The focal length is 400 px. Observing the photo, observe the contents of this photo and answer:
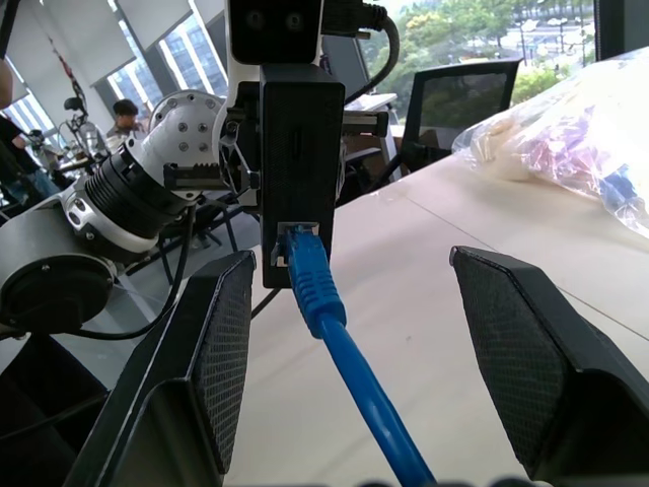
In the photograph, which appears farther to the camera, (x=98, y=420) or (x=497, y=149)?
(x=497, y=149)

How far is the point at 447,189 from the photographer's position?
1.984 feet

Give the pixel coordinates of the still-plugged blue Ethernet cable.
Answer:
[325,303]

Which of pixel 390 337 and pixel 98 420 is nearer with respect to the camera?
pixel 98 420

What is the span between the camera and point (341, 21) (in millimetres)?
179

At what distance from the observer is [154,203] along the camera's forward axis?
26.2 cm

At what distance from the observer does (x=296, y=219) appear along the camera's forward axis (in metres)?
0.145

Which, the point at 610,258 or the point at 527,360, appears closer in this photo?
the point at 527,360

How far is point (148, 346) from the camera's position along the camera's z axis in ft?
0.211

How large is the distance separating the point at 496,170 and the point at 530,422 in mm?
546

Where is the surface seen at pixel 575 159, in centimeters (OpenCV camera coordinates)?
(28.6, -9.3, 44.2)

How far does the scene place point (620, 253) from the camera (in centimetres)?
34.8

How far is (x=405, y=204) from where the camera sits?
2.058 feet

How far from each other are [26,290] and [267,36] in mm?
202

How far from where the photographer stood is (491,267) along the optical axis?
0.271 feet

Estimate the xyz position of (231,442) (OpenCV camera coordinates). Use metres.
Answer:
(-0.016, 0.037, 0.073)

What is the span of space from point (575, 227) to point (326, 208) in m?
0.365

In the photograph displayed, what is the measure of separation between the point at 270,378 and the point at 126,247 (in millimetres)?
181
